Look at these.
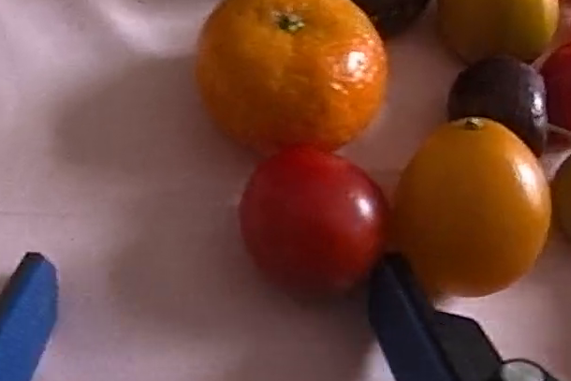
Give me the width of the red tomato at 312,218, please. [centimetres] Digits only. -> 3.0
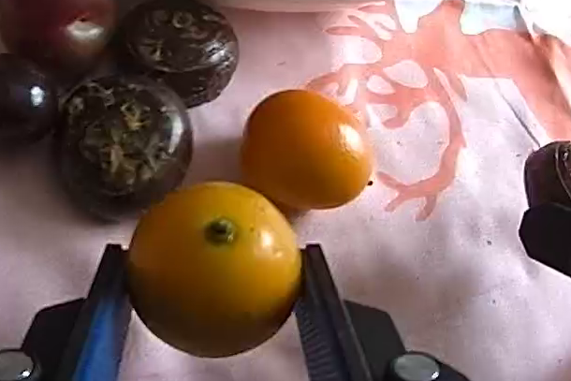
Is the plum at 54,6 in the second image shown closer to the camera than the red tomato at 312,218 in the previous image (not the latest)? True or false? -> False
